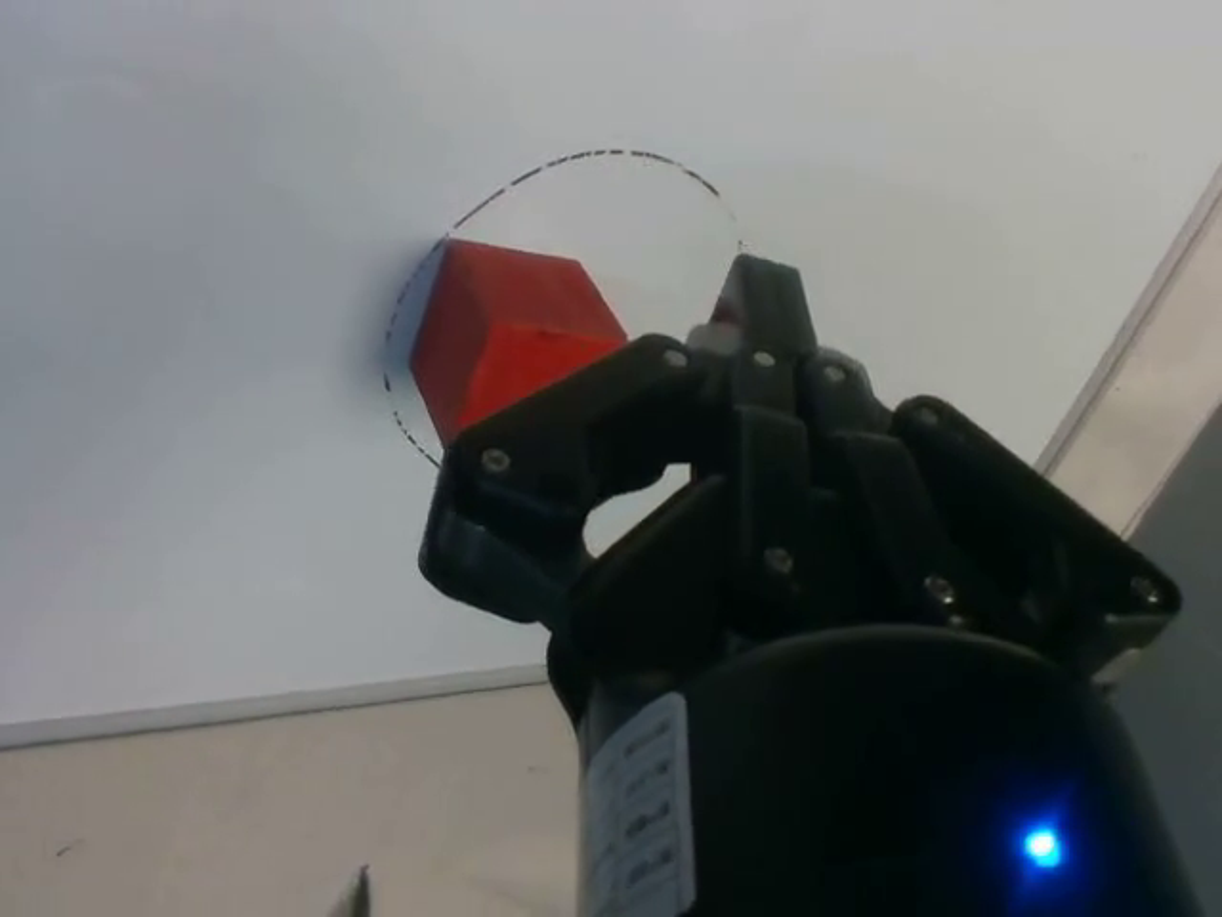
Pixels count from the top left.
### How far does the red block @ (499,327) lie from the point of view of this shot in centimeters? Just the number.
33

